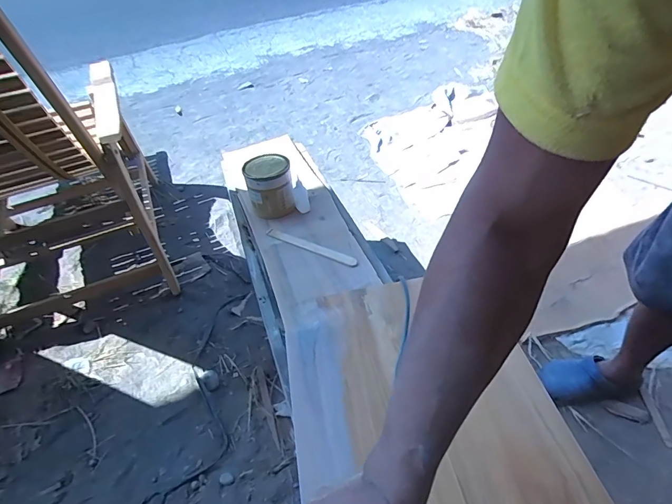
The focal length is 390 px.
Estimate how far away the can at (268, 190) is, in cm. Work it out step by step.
Endpoints: (262, 154), (280, 218)
Physical span: about 14.6 cm
Span in pixels = sqrt((280 - 262)^2 + (218 - 154)^2) = 66 px
Distance = focal length * physical span / span in pixels = 390 * 14.6 / 66 = 86.3 cm
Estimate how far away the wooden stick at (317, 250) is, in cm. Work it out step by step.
Endpoints: (267, 230), (357, 264)
Physical span: about 20.0 cm
Span in pixels = sqrt((357 - 267)^2 + (264 - 230)^2) = 96 px
Distance = focal length * physical span / span in pixels = 390 * 20.0 / 96 = 81.2 cm
